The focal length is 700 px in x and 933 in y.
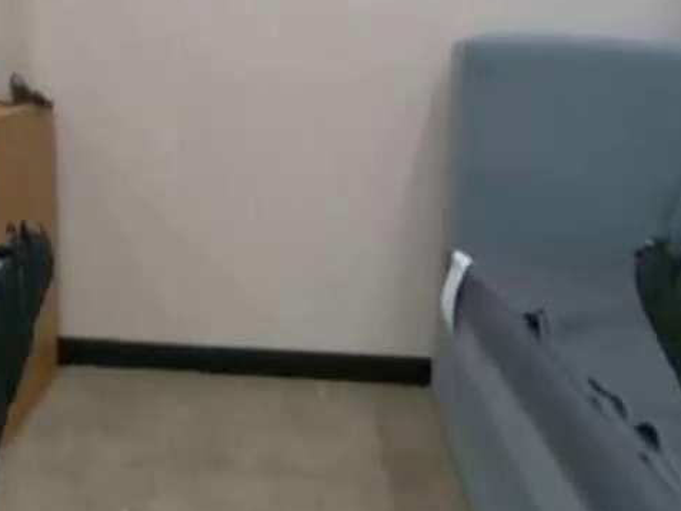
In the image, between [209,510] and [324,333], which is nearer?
[209,510]

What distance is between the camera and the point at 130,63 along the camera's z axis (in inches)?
56.13

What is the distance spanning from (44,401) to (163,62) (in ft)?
1.89

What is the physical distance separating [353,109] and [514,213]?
369 millimetres

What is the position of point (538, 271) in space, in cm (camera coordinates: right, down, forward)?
(30.1, 1.9, 109.7)

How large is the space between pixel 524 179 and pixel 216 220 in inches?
24.86

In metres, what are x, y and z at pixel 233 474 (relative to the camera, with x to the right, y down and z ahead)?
(-0.187, 0.283, 1.181)

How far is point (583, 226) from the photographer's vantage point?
134.4 cm

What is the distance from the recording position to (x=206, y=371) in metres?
1.53

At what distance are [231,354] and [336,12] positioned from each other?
0.60 metres

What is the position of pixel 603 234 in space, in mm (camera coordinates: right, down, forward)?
(486, -29, 1343)

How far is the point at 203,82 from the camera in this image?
144.1 cm

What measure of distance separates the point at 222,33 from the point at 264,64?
4.00 inches

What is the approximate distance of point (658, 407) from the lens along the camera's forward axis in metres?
0.69

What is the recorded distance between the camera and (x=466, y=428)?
1122 mm

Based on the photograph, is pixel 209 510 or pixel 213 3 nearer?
pixel 209 510

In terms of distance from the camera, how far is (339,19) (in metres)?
1.44

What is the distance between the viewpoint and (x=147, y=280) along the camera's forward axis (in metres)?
1.48

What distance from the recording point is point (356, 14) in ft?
4.74

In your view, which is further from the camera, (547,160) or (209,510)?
(547,160)

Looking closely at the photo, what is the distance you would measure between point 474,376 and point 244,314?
61.8 centimetres
